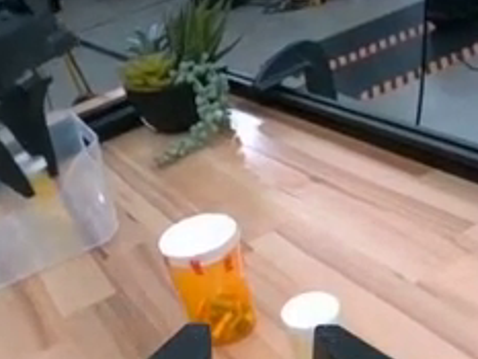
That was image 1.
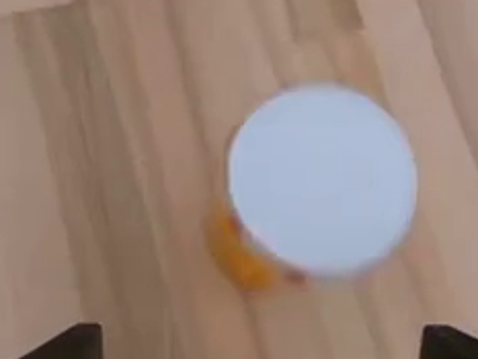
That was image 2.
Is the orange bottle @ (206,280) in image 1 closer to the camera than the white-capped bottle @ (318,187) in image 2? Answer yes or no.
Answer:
no
